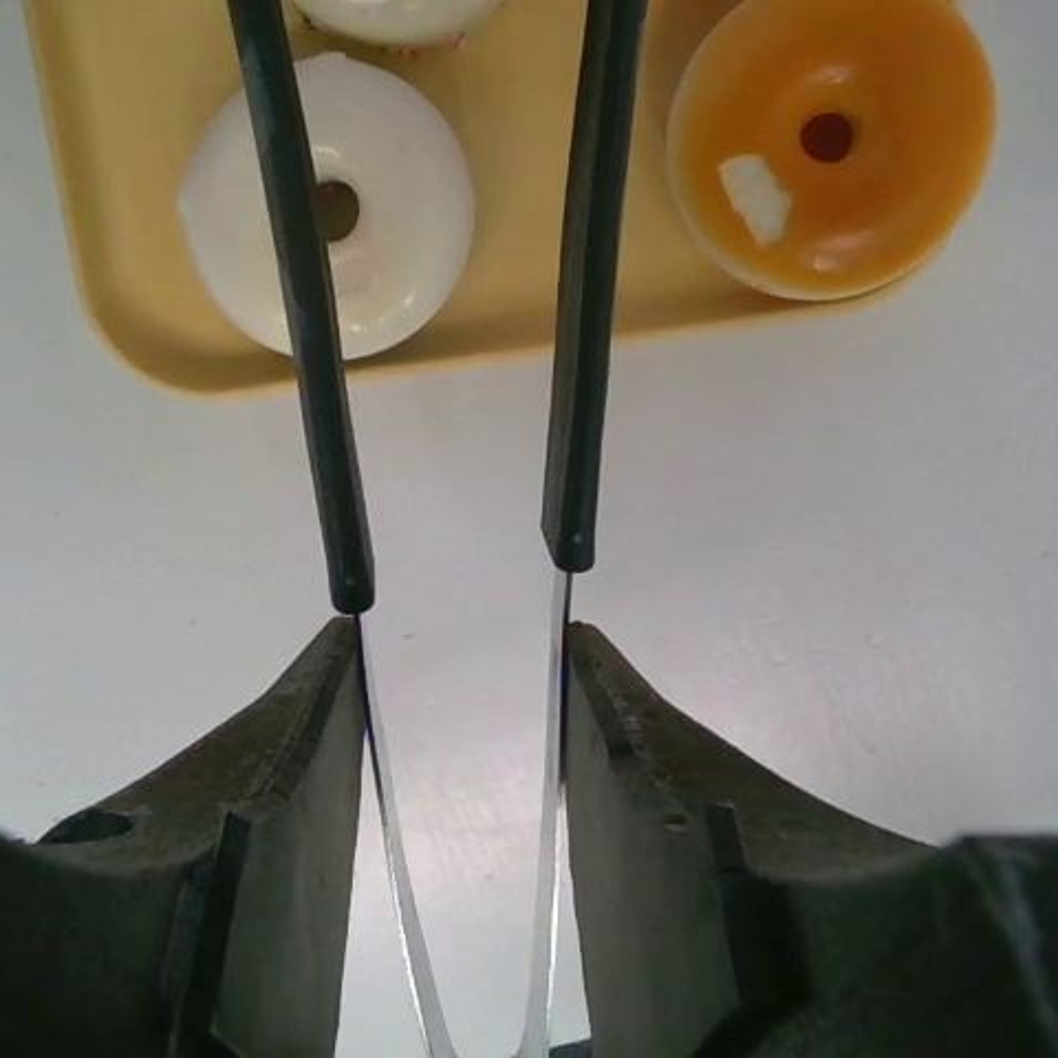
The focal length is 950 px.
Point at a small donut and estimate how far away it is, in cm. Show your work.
Location: (836, 89)
Edge pixels: (668, 149), (988, 149)
Size in pixels = 988 - 668 = 320 px
Physical size ≈ 6.8 cm
Depth = focal length * physical size / size in pixels = 950 * 6.8 / 320 = 20.2 cm
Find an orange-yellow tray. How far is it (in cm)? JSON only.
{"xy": [135, 56], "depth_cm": 25.7}
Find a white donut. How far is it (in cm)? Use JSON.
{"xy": [389, 153], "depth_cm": 22.3}
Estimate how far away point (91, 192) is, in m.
0.265
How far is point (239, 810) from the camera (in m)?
0.077
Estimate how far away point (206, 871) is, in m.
0.054
